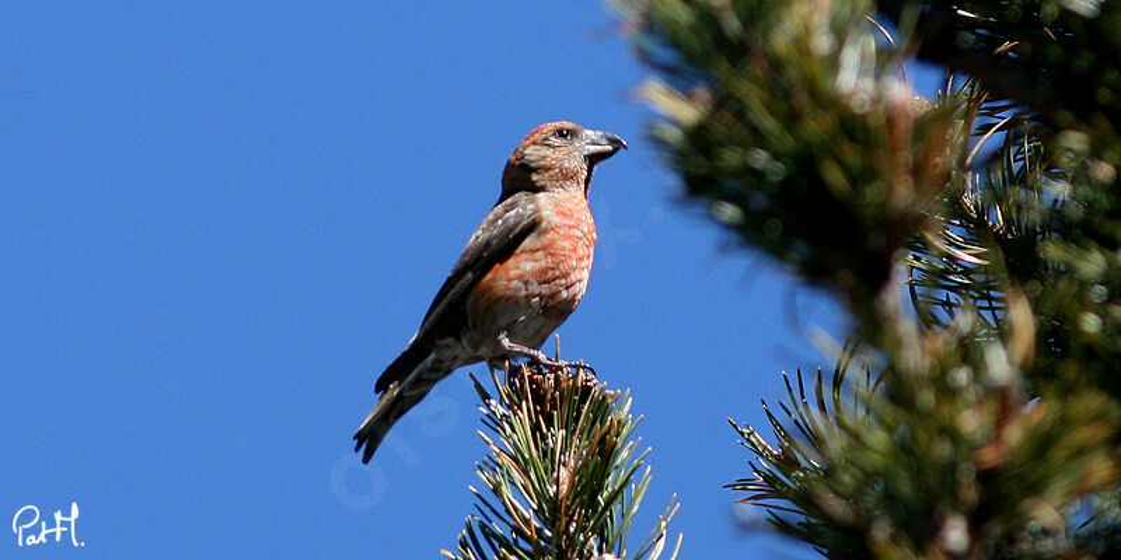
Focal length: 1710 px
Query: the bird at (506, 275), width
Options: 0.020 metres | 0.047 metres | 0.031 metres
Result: 0.047 metres
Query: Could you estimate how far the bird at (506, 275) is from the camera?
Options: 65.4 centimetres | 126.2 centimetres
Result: 65.4 centimetres
